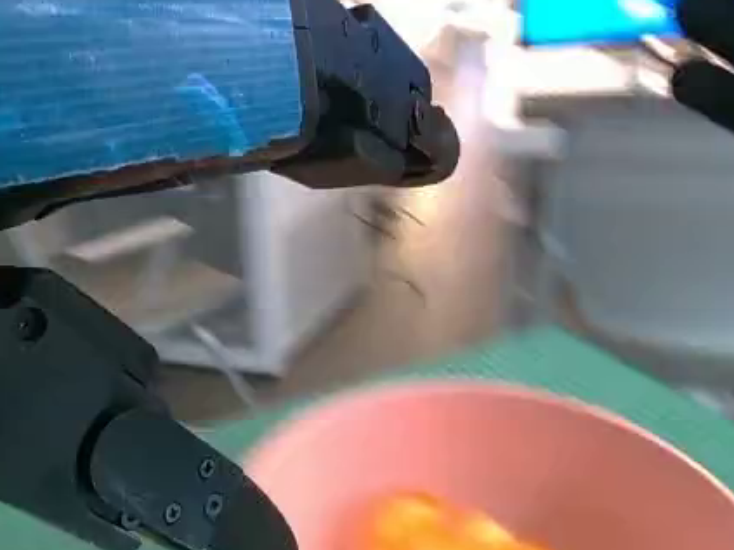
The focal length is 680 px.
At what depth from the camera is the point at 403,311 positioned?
202.3cm

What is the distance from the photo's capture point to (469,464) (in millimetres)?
355

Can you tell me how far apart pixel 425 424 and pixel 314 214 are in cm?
146.2

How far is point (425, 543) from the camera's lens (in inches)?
11.50

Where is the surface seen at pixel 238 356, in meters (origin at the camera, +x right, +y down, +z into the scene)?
(-0.325, 0.205, 1.696)

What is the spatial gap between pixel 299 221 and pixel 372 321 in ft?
1.390

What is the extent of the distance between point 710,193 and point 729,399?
723 millimetres

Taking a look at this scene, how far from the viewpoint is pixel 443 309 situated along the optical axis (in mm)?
2032

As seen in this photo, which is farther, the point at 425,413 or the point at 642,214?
the point at 642,214

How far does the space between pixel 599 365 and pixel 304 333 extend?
132.6 cm

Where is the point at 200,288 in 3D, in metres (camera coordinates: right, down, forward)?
(-0.383, 0.032, 1.536)

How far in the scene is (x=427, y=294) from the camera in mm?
2121

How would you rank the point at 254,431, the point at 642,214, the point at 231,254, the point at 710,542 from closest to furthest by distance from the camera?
the point at 710,542 → the point at 254,431 → the point at 642,214 → the point at 231,254

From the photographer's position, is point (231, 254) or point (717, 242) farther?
point (231, 254)

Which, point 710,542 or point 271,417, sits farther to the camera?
point 271,417

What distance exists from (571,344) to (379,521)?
0.320 meters

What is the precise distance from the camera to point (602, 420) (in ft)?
1.092

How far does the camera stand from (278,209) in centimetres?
157.6

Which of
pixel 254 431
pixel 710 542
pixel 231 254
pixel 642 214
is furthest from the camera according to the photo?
pixel 231 254

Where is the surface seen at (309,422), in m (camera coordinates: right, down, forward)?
(-0.027, 0.069, 0.320)

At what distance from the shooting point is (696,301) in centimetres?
106.5

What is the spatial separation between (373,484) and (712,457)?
0.780ft

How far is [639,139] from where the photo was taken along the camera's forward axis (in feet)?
3.167
